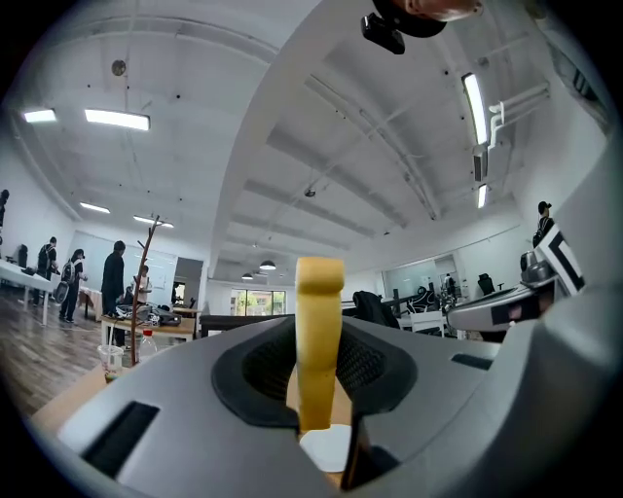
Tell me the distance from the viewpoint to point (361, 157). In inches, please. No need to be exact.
101 inches.

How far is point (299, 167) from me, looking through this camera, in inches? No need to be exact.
114 inches.

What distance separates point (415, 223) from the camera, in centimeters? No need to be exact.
499 centimeters.

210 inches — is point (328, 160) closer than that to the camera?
Yes.

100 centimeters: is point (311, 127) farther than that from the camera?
Yes.

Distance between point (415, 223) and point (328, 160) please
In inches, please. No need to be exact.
173 inches.

